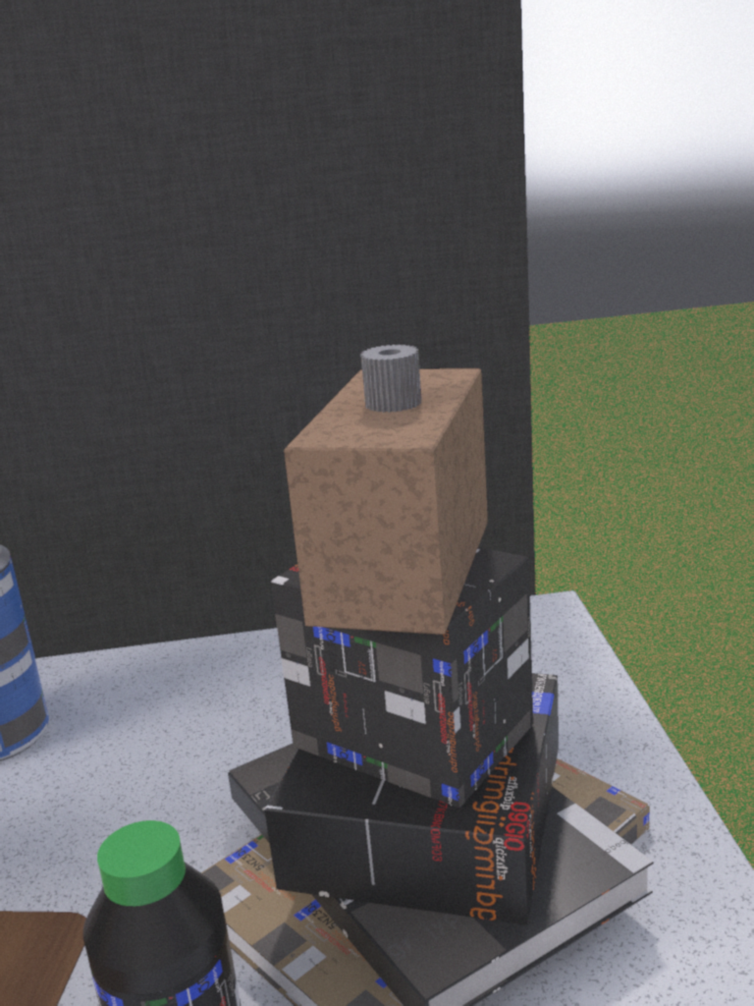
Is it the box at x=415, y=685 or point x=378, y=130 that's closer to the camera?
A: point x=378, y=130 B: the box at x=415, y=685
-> B: the box at x=415, y=685
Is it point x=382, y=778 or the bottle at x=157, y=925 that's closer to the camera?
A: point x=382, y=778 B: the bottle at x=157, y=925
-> B: the bottle at x=157, y=925
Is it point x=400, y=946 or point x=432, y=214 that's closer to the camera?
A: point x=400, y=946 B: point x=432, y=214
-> A: point x=400, y=946
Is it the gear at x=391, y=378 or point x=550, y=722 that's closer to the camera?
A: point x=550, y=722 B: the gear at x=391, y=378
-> B: the gear at x=391, y=378
